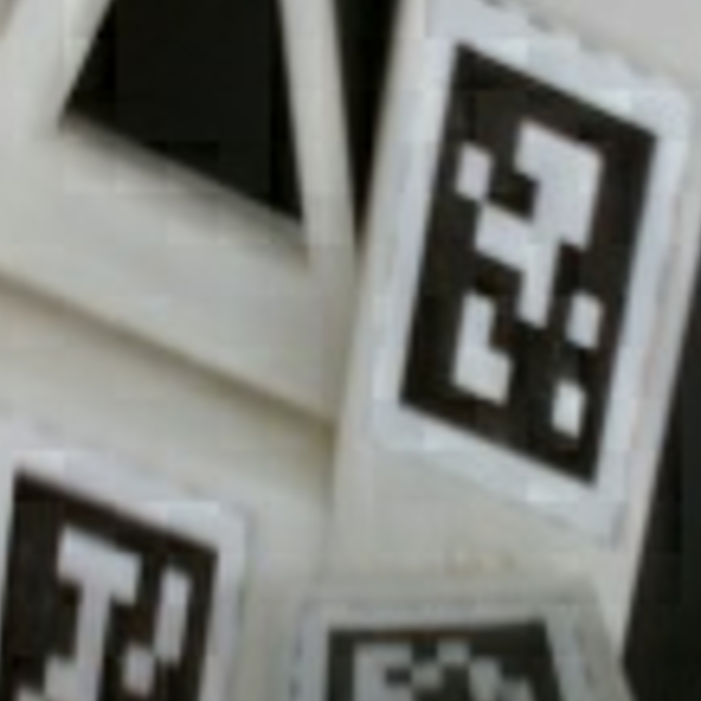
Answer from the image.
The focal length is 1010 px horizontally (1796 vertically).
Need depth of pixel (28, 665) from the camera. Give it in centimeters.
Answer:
9.8 centimeters
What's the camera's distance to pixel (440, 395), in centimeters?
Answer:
9.5 centimeters
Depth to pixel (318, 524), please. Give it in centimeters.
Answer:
9.7 centimeters
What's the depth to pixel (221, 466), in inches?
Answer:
3.8 inches
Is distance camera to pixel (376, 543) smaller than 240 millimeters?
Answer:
Yep
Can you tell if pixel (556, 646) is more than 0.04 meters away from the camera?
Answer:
Yep
